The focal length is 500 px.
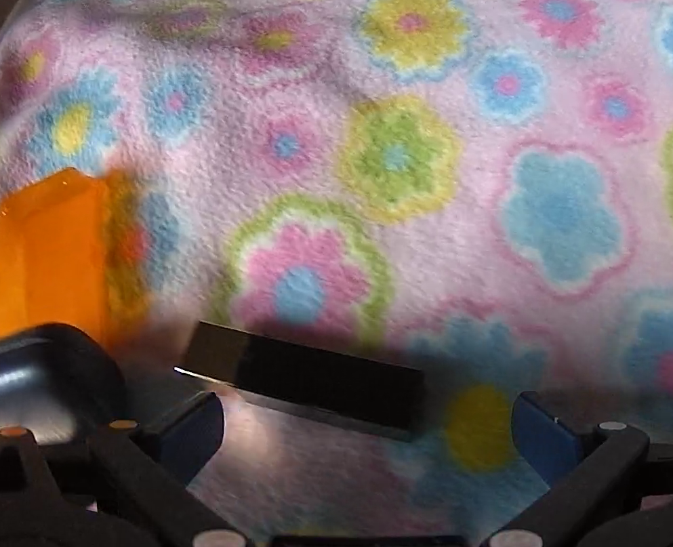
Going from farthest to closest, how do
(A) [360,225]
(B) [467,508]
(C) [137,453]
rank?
(A) [360,225]
(B) [467,508]
(C) [137,453]

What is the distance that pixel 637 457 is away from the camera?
73 millimetres

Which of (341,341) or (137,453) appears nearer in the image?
(137,453)

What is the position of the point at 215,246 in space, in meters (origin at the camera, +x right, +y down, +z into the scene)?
(-0.049, -0.011, 0.200)

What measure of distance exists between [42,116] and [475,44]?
8.72 inches

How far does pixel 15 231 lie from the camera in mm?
205

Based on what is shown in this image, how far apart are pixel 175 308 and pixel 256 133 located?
8.1cm

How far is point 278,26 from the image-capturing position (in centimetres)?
23.0

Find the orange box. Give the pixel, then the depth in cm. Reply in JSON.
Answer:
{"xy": [49, 261], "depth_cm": 20.2}

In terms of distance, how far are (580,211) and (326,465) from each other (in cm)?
12.7

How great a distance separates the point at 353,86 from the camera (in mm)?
208

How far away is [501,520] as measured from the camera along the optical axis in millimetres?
133

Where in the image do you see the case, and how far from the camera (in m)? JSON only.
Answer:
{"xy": [32, 383], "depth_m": 0.143}

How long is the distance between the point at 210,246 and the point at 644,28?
0.219 meters

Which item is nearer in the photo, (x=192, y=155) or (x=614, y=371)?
(x=614, y=371)

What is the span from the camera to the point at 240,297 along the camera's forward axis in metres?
0.190

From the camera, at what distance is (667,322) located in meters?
0.146

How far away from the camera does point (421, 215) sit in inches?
7.36

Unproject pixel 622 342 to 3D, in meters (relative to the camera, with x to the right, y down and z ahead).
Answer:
(0.096, 0.023, 0.150)
